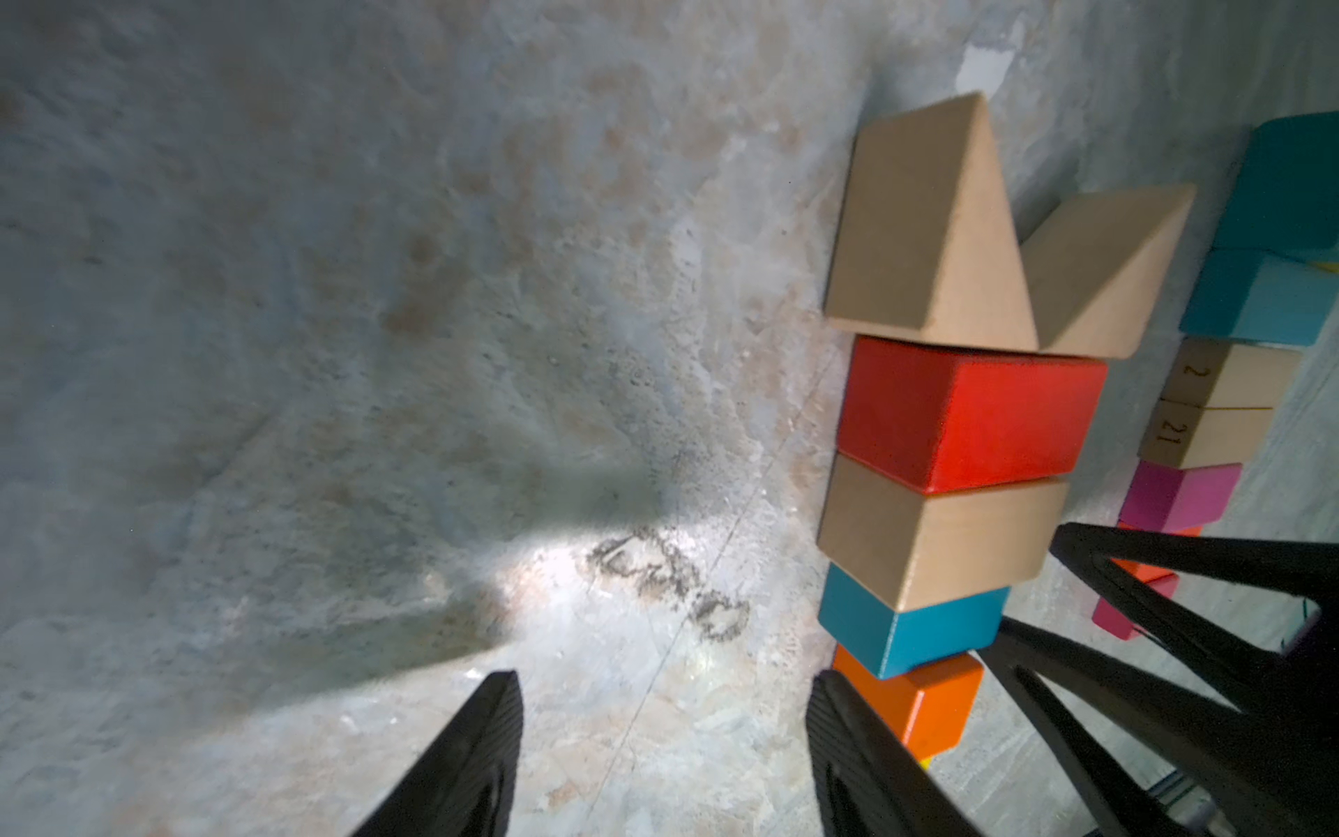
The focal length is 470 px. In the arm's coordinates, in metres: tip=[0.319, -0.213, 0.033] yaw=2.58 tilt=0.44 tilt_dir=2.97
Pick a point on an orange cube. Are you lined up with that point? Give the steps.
Orange cube: pixel (923, 702)
Spot straight below the gripper: (622, 615)
Error right in the picture ≈ 0.077 m
Error up in the picture ≈ -0.032 m
Picture right, in the arm's axes = (cos(yaw), sin(yaw)) = (cos(2.58), sin(2.58)) = (-0.846, 0.533)
Picture up, in the arm's axes = (-sin(yaw), cos(yaw)) = (-0.533, -0.846)
Move = error right × picture right + error up × picture up = 0.077 × (-0.846, 0.533) + (-0.032) × (-0.533, -0.846) = (-0.048, 0.068) m
Target = tip + move = (0.319, -0.213) + (-0.048, 0.068) = (0.271, -0.145) m
Length of the move = √((-0.048)² + 0.068²) = 0.083 m
Lined up (within 0.02 m)? 0.083 ≥ 0.02, so no
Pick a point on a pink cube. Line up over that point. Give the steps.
Pink cube: pixel (1174, 498)
Spot straight below the gripper: (622, 615)
Error right in the picture ≈ 0.240 m
Error up in the picture ≈ -0.012 m, after correcting for the viewing angle (in raw pixels, the point is above the landing spot)
Picture right, in the arm's axes = (cos(yaw), sin(yaw)) = (cos(2.58), sin(2.58)) = (-0.846, 0.533)
Picture up, in the arm's axes = (-sin(yaw), cos(yaw)) = (-0.533, -0.846)
Move = error right × picture right + error up × picture up = 0.240 × (-0.846, 0.533) + (-0.012) × (-0.533, -0.846) = (-0.197, 0.138) m
Target = tip + move = (0.319, -0.213) + (-0.197, 0.138) = (0.122, -0.075) m
Length of the move = √((-0.197)² + 0.138²) = 0.241 m
Already lined up (within 0.02 m)? 0.241 ≥ 0.02, so no
